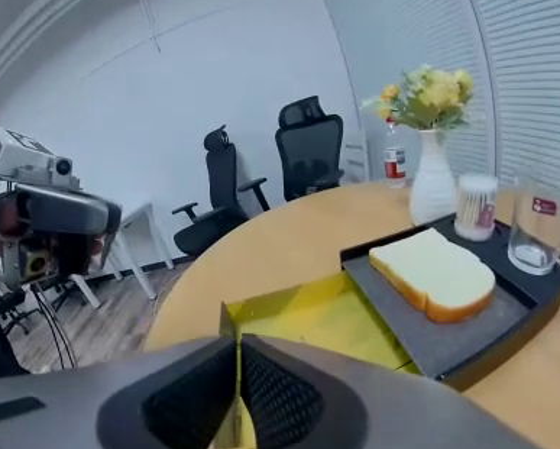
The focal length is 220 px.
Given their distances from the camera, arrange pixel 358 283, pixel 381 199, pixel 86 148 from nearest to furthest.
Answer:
pixel 358 283 < pixel 381 199 < pixel 86 148

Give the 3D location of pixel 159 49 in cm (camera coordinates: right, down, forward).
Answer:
(-97.6, -153.3, 141.1)

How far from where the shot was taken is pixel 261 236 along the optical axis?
59.8cm

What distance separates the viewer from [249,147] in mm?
1799

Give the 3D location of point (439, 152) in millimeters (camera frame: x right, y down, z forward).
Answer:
(306, -135, 371)

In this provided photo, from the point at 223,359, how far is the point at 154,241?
2303 mm

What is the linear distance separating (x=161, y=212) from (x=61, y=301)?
5.826 feet

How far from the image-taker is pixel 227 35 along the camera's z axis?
4.725 feet

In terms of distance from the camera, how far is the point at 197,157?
1.786 meters

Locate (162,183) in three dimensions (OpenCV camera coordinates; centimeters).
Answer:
(-108.1, -39.4, 182.7)

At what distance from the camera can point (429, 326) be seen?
0.609 ft

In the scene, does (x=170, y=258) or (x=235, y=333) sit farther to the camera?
(x=170, y=258)

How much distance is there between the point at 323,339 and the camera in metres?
0.267

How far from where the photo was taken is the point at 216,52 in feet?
4.882

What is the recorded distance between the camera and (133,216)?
64.69 inches

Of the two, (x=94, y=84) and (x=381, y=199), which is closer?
(x=381, y=199)

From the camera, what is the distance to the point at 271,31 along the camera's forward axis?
1.449 m

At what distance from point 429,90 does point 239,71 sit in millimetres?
1694

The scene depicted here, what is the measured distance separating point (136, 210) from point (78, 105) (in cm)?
127.2

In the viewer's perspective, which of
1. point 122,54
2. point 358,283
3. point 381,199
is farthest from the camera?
point 122,54

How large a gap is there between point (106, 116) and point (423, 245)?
7.922 feet

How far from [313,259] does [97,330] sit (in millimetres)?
1999

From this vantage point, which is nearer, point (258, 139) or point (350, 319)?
point (350, 319)
